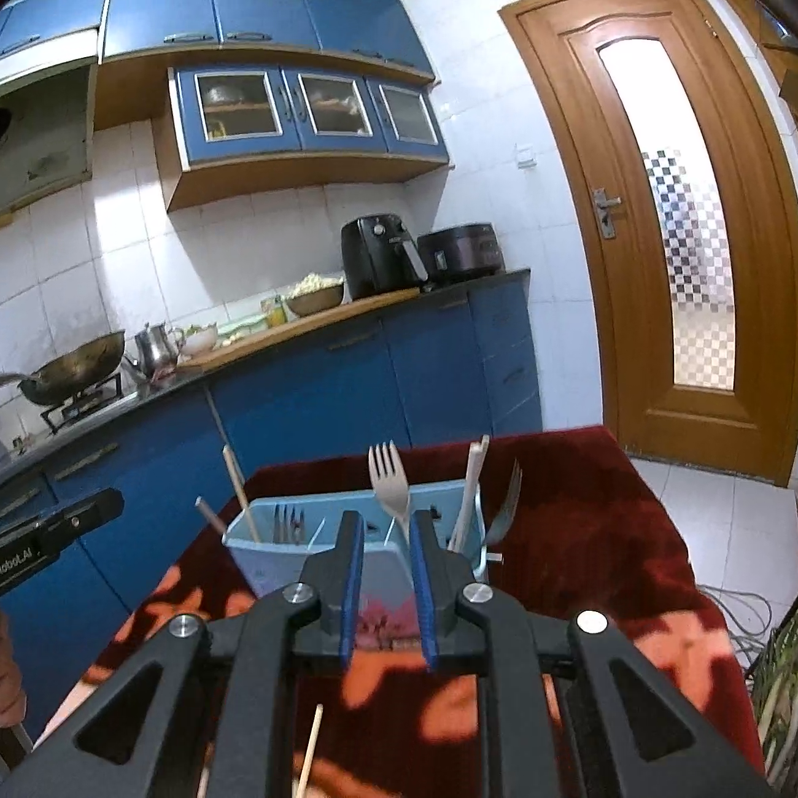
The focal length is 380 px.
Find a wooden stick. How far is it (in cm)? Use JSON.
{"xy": [315, 730], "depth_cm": 19.3}
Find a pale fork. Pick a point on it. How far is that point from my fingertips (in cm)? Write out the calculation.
Where the fingertips would meet: pixel (386, 529), depth ≈ 12.9 cm
Pale fork: pixel (387, 472), depth ≈ 27.2 cm
Forward = object depth − fingertip depth = 27.2 − 12.9 = 14.3 cm
Right of the fingertips ≈ 0.2 cm
Down from the fingertips ≈ -0.3 cm
Total distance = √(forward² + right² + down²) = √(14.3² + 0.2² + (-0.3)²) = 14.3 cm
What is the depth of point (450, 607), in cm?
7.6
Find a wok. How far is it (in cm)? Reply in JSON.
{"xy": [97, 358], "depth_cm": 64.5}
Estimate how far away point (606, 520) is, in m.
0.303
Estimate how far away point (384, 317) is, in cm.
94.0
